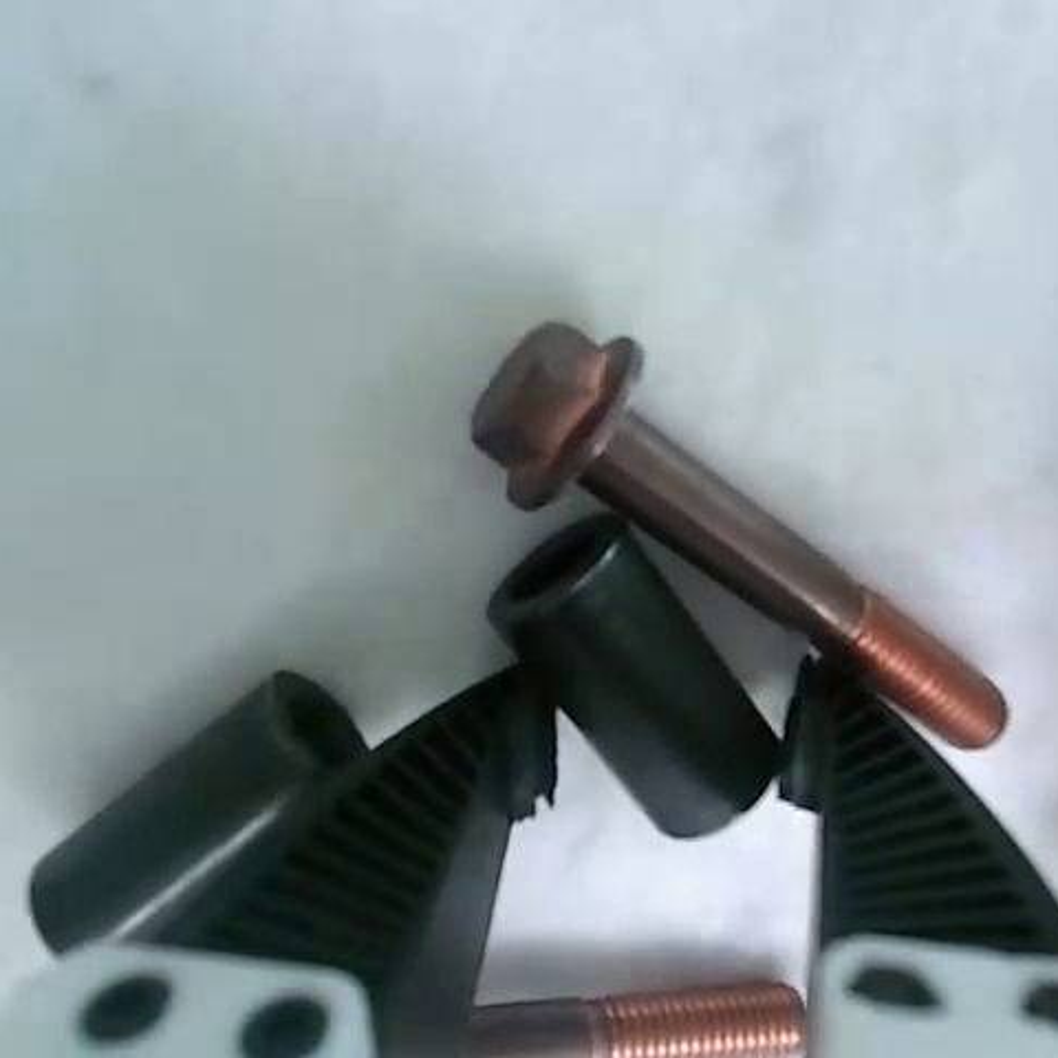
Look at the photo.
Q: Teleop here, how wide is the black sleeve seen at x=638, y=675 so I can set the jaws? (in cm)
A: Roughly 1.7 centimetres.
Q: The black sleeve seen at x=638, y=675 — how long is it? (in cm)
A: That's around 3.8 centimetres.
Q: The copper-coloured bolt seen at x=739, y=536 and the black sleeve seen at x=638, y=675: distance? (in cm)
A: I get 1.9 centimetres.
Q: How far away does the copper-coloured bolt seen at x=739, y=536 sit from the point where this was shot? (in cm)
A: It's roughly 11.1 centimetres from the lens.
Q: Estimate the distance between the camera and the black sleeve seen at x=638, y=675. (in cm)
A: Roughly 10.7 centimetres.
